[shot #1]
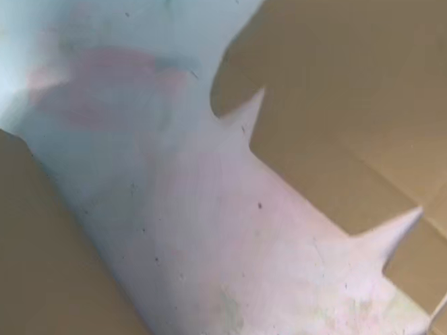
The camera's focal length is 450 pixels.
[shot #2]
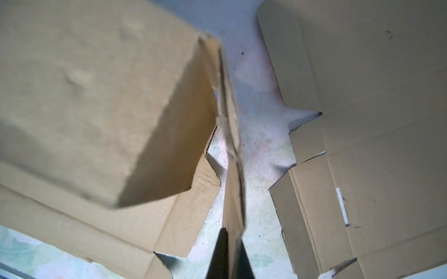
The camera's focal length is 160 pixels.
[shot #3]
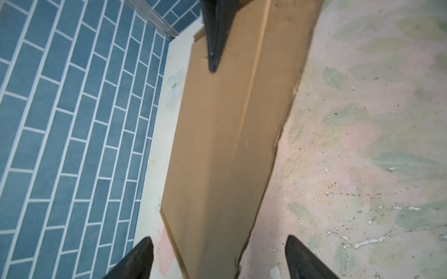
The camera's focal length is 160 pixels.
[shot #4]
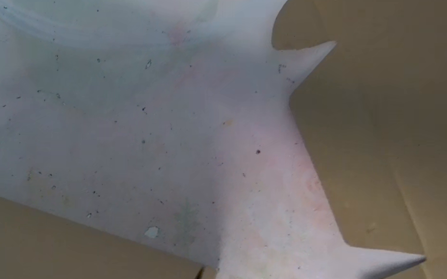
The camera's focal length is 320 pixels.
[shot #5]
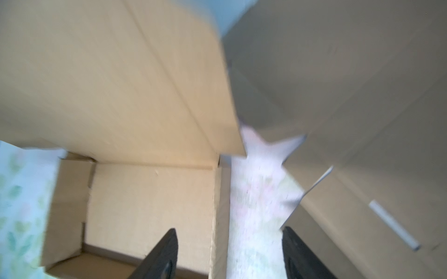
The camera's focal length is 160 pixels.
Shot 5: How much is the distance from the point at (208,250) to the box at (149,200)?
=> approximately 0.124 meters
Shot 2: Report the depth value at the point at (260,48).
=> approximately 0.198 meters
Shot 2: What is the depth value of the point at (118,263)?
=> approximately 0.223 meters
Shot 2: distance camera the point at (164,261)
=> approximately 0.228 meters
